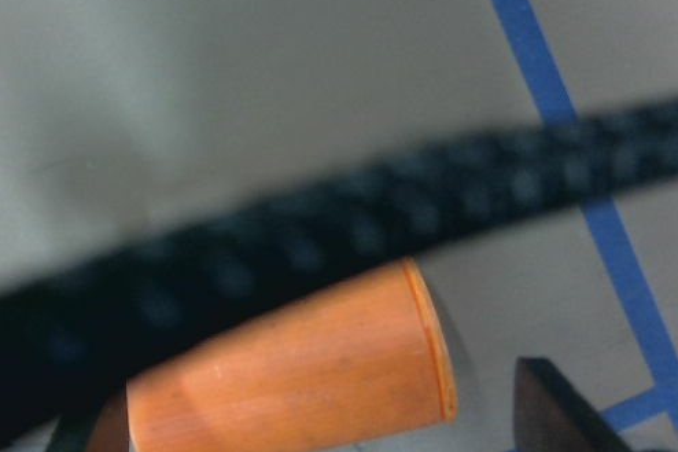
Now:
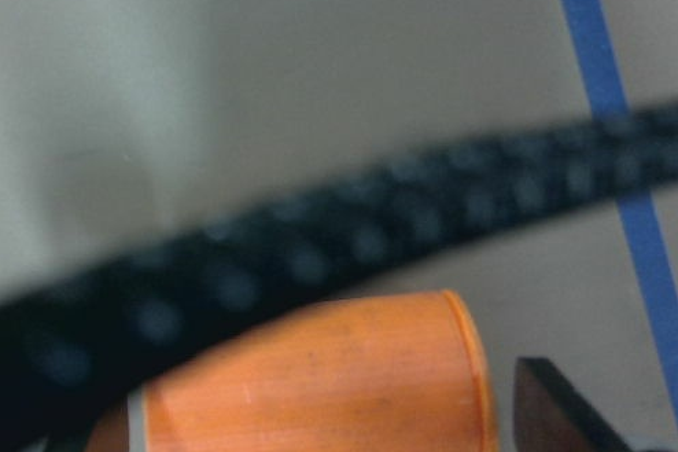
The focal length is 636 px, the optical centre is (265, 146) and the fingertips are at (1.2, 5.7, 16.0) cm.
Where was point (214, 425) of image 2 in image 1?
[190, 400]
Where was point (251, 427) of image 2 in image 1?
[224, 399]
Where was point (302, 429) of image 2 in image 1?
[271, 395]
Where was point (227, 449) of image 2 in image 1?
[204, 422]
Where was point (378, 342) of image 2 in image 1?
[334, 307]
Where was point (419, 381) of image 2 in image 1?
[375, 338]
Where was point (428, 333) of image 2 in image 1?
[380, 292]
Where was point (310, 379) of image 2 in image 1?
[275, 347]
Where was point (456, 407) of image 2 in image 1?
[411, 358]
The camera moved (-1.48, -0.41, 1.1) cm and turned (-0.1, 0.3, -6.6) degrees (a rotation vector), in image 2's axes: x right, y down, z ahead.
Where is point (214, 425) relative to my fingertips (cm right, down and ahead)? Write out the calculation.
In image 1: (190, 400)
Lens distortion: small
Without the rotation = (190, 400) rotated by (0.1, -0.3, 6.6) degrees = (158, 388)
Parallax in x = 158 - 214 = -56 px
Pixels from centre = 158 - 265 = -107 px
Depth = (focal length * move right - pixels from centre * move ahead) / parallax = (636 * (-1.48) - (-107) * 1.1) / (-56) = (-941.28 - (-117.7)) / (-56) = -823.58 / (-56) = 14.7 cm
Right of the camera = (x - centre x) * depth / focal length = (214 - 265) * 14.7 / 636 = -1.2 cm
Down from the camera = (y - centre y) * depth / focal length = (425 - 146) * 14.7 / 636 = 6.4 cm
From the fingertips = (right, down, depth) - fingertips = (-1.2, 6.4, 14.7) - (1.2, 5.7, 16.0) = (-2.4, 0.7, -1.3) cm
Between the fingers? maybe
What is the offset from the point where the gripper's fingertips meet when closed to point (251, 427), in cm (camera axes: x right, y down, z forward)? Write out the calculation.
In image 1: (224, 399)
Lens distortion: small
Without the rotation = (224, 399) rotated by (0.1, -0.3, 6.6) degrees = (192, 391)
Parallax in x = 192 - 251 = -59 px
Pixels from centre = 192 - 265 = -73 px
Depth = (focal length * move right - pixels from centre * move ahead) / parallax = (636 * (-1.48) - (-73) * 1.1) / (-59) = (-941.28 - (-80.3)) / (-59) = -860.98 / (-59) = 14.6 cm
Right of the camera = (x - centre x) * depth / focal length = (251 - 265) * 14.6 / 636 = -0.3 cm
Down from the camera = (y - centre y) * depth / focal length = (427 - 146) * 14.6 / 636 = 6.5 cm
From the fingertips = (right, down, depth) - fingertips = (-0.3, 6.5, 14.6) - (1.2, 5.7, 16.0) = (-1.5, 0.8, -1.4) cm
Between the fingers? yes
